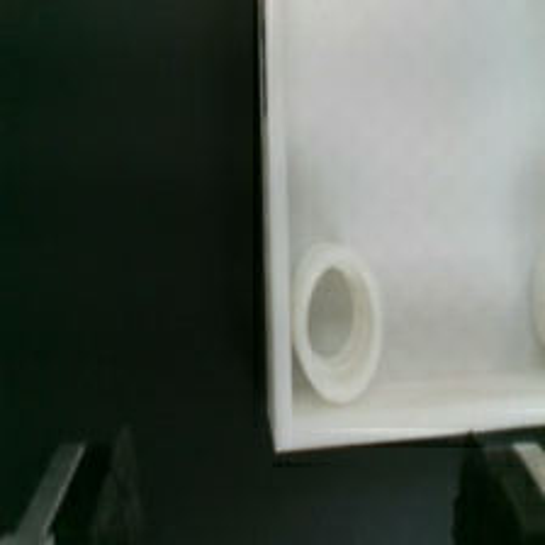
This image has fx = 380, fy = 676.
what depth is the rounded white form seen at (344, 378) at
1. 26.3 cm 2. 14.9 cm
2
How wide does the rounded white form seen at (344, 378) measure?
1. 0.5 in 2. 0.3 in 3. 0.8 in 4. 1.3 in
4
